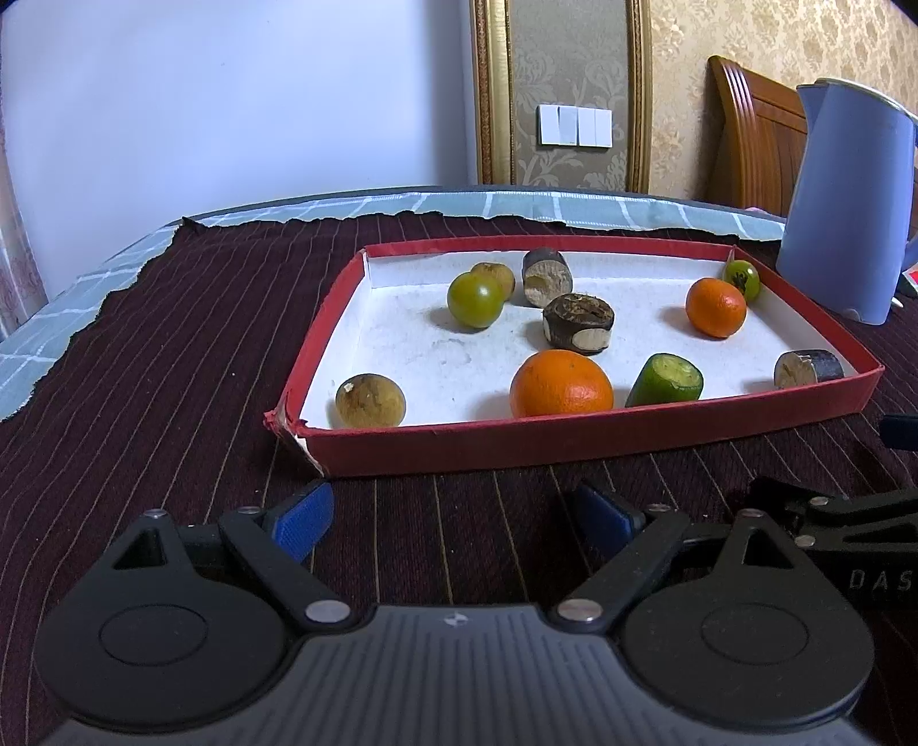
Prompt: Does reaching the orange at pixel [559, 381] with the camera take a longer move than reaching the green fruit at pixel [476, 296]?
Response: No

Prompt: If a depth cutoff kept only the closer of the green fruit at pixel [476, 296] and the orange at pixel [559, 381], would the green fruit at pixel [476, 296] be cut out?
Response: Yes

